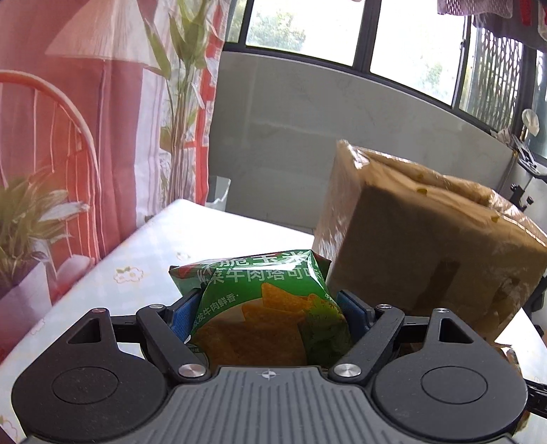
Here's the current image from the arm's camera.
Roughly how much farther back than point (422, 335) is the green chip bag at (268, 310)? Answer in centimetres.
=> 2.6 centimeters.
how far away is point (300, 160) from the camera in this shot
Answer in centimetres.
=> 151.5 centimeters.
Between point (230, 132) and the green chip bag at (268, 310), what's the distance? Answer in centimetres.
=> 146.4 centimeters.
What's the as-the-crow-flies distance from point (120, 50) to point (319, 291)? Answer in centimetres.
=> 43.5 centimeters.
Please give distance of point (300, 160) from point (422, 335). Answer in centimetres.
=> 149.1 centimeters.
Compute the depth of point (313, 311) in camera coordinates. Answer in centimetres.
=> 11.0 centimeters.
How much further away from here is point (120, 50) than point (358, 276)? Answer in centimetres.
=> 5.9 centimeters.
